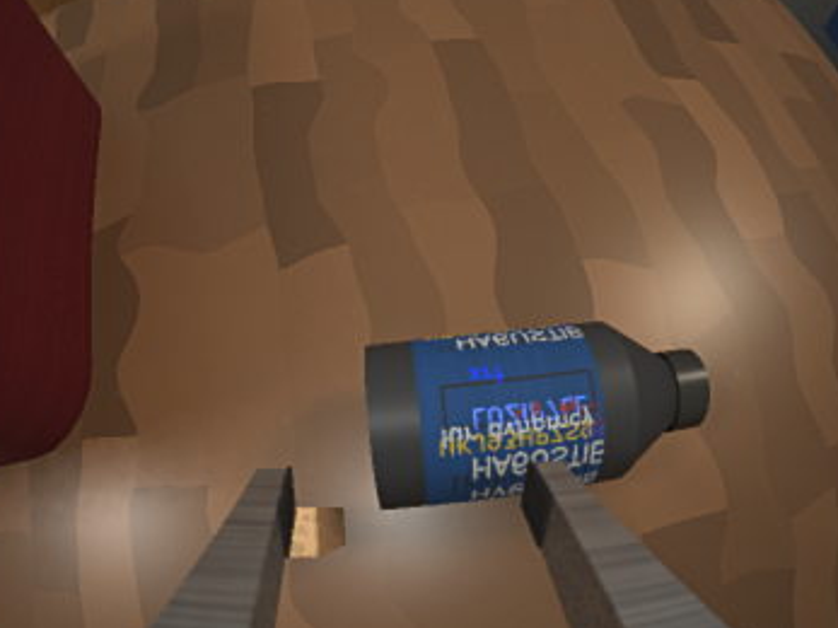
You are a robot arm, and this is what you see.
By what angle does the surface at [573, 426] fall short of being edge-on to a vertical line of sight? About 68°.
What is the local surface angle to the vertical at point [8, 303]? About 0°.
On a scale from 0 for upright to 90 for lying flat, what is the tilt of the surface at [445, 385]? About 78°.
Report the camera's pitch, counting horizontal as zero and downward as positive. About 68°.
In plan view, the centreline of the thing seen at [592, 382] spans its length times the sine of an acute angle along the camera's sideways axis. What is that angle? About 84°.
